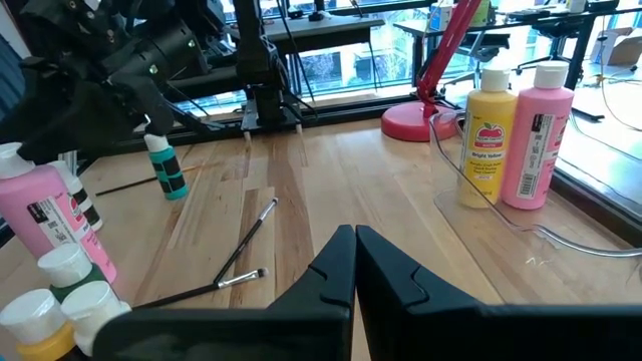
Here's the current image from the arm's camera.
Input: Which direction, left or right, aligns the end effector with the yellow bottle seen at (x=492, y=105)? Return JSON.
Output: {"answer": "right"}
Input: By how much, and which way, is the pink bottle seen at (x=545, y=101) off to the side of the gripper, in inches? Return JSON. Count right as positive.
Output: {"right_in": 8.2}
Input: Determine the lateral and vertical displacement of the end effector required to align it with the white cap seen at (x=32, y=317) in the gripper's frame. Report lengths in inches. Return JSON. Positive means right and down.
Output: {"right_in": -7.5, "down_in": 3.6}
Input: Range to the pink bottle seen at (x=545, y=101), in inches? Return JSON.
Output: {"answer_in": 12.7}
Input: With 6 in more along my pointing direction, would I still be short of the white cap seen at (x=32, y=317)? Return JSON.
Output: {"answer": false}
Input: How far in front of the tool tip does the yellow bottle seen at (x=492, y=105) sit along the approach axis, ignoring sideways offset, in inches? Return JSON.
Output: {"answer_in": 9.6}
